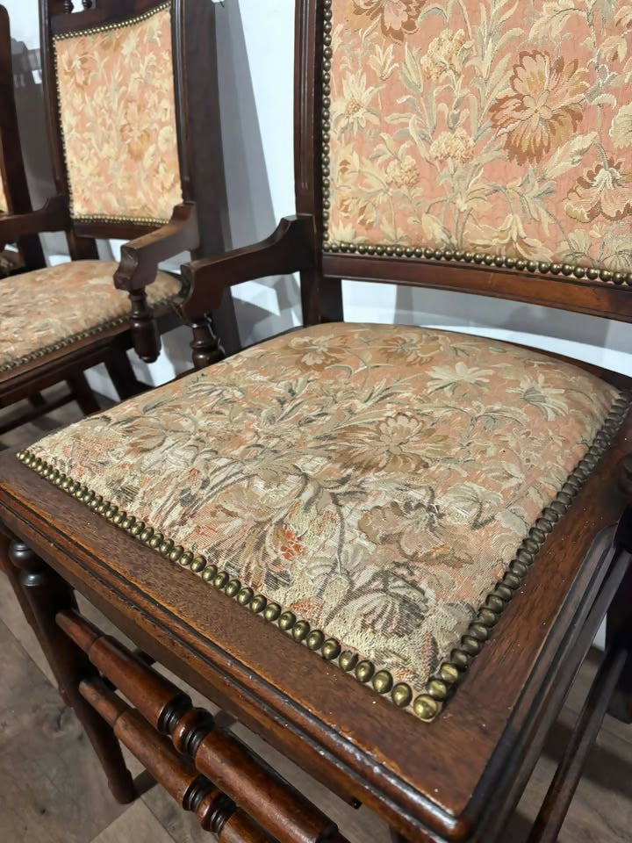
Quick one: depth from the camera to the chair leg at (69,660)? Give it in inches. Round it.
Approximately 39 inches
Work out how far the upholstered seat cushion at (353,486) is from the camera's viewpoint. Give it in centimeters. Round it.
Approximately 77 centimeters
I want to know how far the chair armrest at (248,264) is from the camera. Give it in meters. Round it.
Approximately 1.05 meters
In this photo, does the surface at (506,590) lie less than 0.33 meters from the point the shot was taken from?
Nope
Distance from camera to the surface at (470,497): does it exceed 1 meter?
Nope
